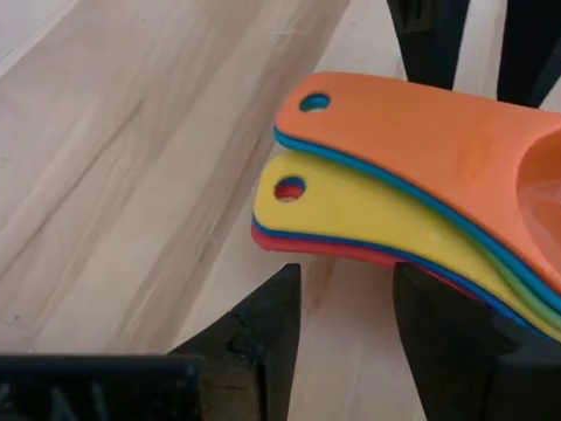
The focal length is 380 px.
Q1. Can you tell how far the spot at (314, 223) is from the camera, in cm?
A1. 10.9 cm.

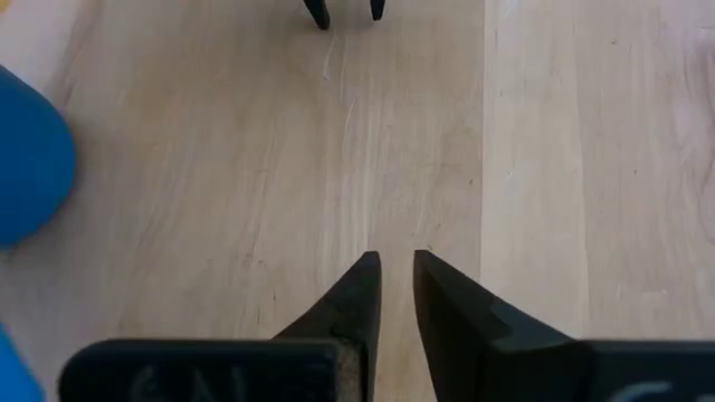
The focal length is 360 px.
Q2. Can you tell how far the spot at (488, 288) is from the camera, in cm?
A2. 14.7 cm.

